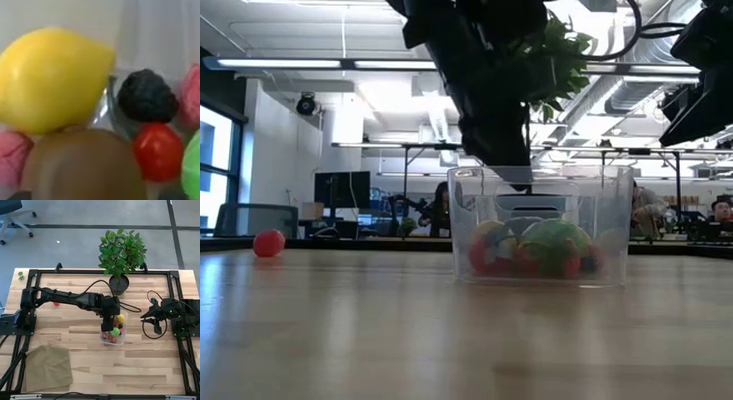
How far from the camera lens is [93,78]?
6.68 inches

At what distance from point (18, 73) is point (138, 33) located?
2.82 inches

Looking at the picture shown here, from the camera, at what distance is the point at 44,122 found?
164mm

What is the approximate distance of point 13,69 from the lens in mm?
161

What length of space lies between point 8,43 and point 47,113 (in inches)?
2.12

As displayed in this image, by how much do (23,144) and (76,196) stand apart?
0.140 feet

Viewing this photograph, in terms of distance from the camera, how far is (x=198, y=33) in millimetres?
208

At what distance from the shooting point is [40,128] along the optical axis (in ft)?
0.545

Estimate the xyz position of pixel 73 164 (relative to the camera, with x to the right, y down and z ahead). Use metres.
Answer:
(-0.010, 0.023, 0.145)

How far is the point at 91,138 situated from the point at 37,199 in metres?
0.031

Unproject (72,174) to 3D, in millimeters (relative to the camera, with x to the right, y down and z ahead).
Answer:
(-10, 26, 143)

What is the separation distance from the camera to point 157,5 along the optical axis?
0.209 m

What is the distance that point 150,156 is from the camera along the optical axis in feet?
0.543

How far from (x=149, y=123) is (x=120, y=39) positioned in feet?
0.158

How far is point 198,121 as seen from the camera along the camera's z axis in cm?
18.0

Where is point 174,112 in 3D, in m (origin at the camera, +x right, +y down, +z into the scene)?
(0.033, 0.006, 0.184)

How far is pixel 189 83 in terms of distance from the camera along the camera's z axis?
0.602ft

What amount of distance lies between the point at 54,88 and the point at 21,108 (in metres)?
0.015
